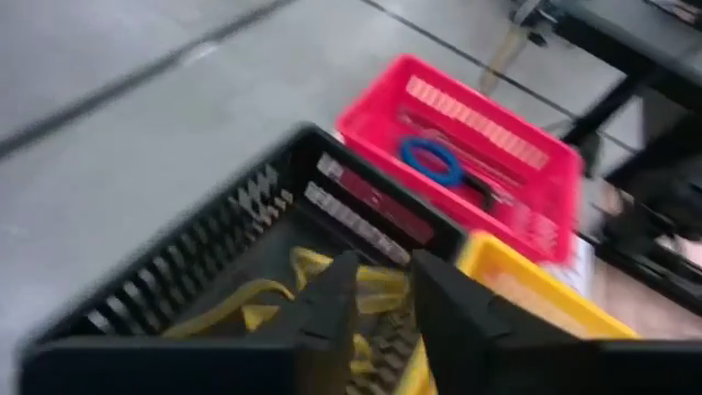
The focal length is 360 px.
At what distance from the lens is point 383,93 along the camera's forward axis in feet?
0.839

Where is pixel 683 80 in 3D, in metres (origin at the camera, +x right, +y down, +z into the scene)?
(0.568, -0.207, 0.606)

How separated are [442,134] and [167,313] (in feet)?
0.749

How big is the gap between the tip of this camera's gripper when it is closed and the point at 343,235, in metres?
0.114

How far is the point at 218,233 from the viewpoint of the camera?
0.554 ft

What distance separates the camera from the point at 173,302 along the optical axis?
0.162 m

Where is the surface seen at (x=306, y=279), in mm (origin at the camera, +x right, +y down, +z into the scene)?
(-27, 44, 199)

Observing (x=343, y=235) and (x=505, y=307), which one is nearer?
(x=505, y=307)

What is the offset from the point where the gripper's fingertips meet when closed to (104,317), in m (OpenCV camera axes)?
(-0.102, 0.024, 0.020)

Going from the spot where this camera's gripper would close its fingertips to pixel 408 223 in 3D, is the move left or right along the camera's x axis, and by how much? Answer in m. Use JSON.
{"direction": "right", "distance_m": 0.020}

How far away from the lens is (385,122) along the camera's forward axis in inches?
11.37

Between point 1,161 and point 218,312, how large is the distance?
1.360ft

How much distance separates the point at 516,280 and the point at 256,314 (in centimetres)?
13.8

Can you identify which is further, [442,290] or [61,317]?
[61,317]

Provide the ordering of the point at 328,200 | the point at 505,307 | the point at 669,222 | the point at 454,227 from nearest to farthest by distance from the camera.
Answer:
the point at 505,307, the point at 454,227, the point at 328,200, the point at 669,222

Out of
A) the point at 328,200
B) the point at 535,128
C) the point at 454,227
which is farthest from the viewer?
the point at 535,128

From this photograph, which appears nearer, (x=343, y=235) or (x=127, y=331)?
(x=127, y=331)

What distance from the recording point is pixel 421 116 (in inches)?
11.33

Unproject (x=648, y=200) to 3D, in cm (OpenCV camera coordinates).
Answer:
(35.1, -0.1, 41.8)

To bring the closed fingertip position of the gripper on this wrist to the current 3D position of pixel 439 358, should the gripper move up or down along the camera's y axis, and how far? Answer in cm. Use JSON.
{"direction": "down", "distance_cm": 1.7}

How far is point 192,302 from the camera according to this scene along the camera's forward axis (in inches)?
6.83

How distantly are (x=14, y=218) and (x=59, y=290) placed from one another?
0.326ft

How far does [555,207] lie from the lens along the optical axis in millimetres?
233

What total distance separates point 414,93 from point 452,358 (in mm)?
239

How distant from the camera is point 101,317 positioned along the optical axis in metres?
0.128

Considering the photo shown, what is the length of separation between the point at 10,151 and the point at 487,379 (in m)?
0.555

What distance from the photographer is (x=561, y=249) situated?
0.199 m
